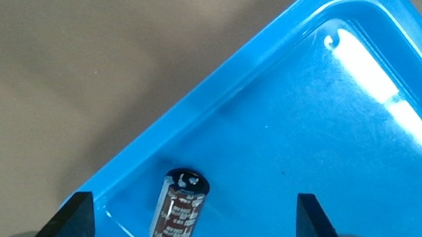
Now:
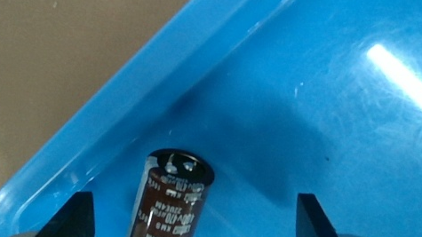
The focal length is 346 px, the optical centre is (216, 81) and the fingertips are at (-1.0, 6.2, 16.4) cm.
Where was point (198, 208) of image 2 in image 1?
[200, 208]
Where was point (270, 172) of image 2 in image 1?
[246, 182]
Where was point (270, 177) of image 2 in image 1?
[245, 185]
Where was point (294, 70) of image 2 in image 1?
[260, 118]
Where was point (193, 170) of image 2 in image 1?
[196, 184]
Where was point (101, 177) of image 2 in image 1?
[129, 188]
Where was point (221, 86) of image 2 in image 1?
[213, 127]
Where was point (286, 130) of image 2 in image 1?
[256, 155]
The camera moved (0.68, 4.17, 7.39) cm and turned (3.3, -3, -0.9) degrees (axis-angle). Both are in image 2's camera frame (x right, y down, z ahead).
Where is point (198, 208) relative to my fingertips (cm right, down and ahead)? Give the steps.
In image 1: (200, 208)
Lens distortion: small
Corrected for the turn = (200, 208) rotated by (-3.3, 3, 0.9) degrees = (216, 231)
Shift in y = 231 − 208 = 23 px
Pixels from centre = 231 − 81 = 150 px
Depth = (focal length × move down − pixels from centre × move ahead) ÷ shift = (346 × 4.17 − 150 × 7.39) ÷ 23 = (1442.82 − 1108.5) ÷ 23 = 334.32 ÷ 23 = 14.5 cm
Right of the camera = (x − centre x) × depth ÷ focal length = (198 − 216) × 14.5 ÷ 346 = -0.8 cm
Down from the camera = (y − centre y) × depth ÷ focal length = (208 − 81) × 14.5 ÷ 346 = 5.3 cm
From the fingertips = (right, down, depth) − fingertips = (-0.8, 5.3, 14.5) − (-1.0, 6.2, 16.4) = (0.2, -0.9, -1.9) cm
If I closed now, would that point be between the fingertips? maybe
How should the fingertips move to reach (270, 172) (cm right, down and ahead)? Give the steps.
In image 1: (246, 182)
Lens distortion: small
Corrected for the turn = (246, 182) rotated by (-3.3, 3, 0.9) degrees = (263, 205)
Shift in y = 205 − 172 = 33 px
Pixels from centre = 205 − 81 = 124 px
Depth = (focal length × move down − pixels from centre × move ahead) ÷ shift = (346 × 4.17 − 124 × 7.39) ÷ 33 = (1442.82 − 916.36) ÷ 33 = 526.46 ÷ 33 = 16.0 cm
Right of the camera = (x − centre x) × depth ÷ focal length = (270 − 216) × 16.0 ÷ 346 = 2.5 cm
Down from the camera = (y − centre y) × depth ÷ focal length = (172 − 81) × 16.0 ÷ 346 = 4.2 cm
From the fingertips = (right, down, depth) − fingertips = (2.5, 4.2, 16.0) − (-1.0, 6.2, 16.4) = (3.5, -2.0, -0.4) cm
If I closed now, would that point be between the fingertips? no
